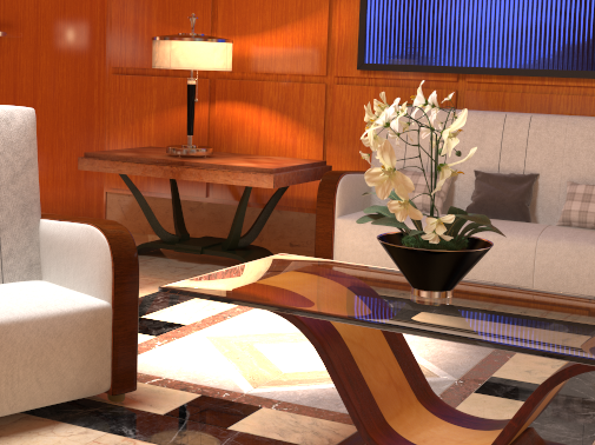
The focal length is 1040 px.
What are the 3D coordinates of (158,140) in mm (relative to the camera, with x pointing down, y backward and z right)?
(-529, -6713, -898)

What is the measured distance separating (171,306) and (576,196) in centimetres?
205

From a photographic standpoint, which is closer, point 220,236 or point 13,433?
point 13,433

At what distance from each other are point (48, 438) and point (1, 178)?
0.92 metres

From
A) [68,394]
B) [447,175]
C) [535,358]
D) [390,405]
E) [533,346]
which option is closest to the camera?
[533,346]

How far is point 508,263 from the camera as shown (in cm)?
502

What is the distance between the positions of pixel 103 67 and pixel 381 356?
4.70 metres

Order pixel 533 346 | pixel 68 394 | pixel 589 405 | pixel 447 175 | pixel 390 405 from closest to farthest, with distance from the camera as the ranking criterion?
pixel 533 346
pixel 447 175
pixel 390 405
pixel 68 394
pixel 589 405

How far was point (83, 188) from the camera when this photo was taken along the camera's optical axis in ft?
24.6

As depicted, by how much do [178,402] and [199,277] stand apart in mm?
581

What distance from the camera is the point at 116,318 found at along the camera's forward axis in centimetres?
340

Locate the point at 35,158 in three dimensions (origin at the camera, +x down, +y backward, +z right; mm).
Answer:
(-225, -3643, -918)

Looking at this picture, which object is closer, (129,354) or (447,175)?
(447,175)

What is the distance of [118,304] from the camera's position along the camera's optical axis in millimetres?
3399

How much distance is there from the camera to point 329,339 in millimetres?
2957

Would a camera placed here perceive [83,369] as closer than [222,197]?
Yes

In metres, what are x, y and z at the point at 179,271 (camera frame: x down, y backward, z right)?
(0.27, -5.71, -0.64)

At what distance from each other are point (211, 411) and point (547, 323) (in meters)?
1.22

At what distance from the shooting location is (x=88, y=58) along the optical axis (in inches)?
289

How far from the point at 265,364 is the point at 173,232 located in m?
2.91

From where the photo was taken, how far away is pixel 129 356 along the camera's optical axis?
11.3 feet

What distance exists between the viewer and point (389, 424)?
2.97 metres

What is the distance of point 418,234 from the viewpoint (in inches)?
119
